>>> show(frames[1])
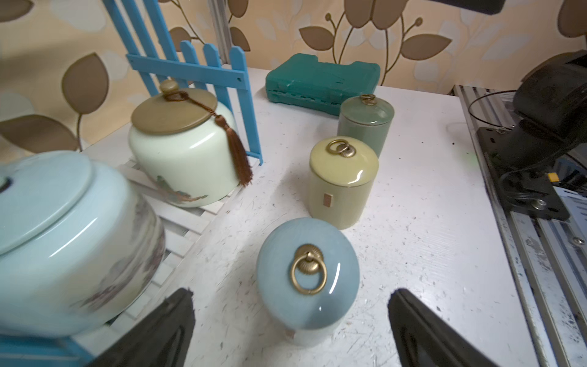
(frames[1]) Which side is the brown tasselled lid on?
left
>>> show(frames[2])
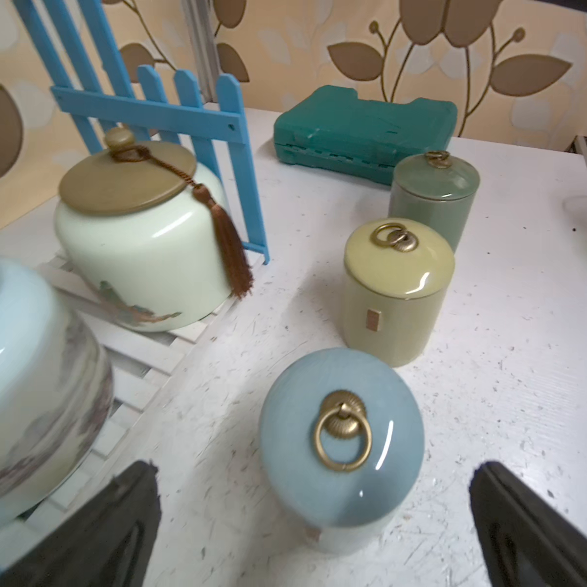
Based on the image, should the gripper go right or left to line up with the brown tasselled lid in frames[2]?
left
